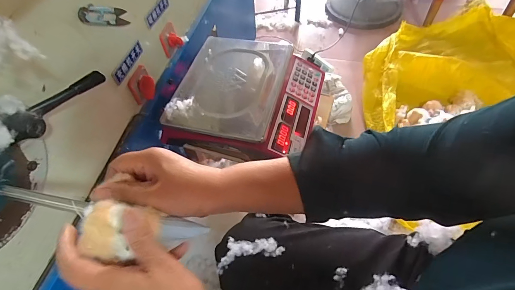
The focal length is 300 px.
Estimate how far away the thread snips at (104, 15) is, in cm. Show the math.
Opposite edges: (78, 19), (130, 21)
True size ≈ 8.5 cm
Size in pixels = sqrt((130 - 78)^2 + (21 - 19)^2) = 52 px
Distance = focal length * true size / size in pixels = 300 * 8.5 / 52 = 49.0 cm
